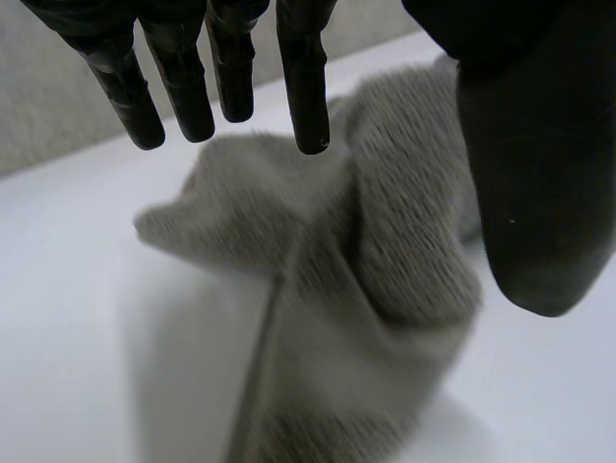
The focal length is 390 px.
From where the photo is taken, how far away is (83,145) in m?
0.59

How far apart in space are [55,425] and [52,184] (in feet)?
1.22

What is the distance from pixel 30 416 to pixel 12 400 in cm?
1.9

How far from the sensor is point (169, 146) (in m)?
0.51

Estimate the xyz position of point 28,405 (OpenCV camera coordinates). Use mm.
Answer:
(-159, 99, 216)

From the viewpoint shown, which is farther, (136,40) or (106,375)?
(136,40)

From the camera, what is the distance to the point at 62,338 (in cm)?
25.2

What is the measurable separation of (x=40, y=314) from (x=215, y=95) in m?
0.48

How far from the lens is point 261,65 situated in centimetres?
68.0

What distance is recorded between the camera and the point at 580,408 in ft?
0.66

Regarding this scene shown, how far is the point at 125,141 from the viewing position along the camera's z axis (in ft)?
1.89

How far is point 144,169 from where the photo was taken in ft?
1.51

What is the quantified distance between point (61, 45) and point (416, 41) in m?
0.61

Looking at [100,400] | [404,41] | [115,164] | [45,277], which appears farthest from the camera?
[404,41]

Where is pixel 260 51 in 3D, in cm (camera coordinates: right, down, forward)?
(-8.3, -31.1, 67.0)

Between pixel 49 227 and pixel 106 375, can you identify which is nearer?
pixel 106 375

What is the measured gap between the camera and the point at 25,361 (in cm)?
24.0

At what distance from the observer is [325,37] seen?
0.72m

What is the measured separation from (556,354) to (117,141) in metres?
0.60

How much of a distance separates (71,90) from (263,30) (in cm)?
31.7

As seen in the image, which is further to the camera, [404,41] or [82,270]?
[404,41]

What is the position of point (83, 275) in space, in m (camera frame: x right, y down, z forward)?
(-0.177, 0.035, 0.301)

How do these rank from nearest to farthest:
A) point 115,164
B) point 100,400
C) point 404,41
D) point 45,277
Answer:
1. point 100,400
2. point 45,277
3. point 115,164
4. point 404,41
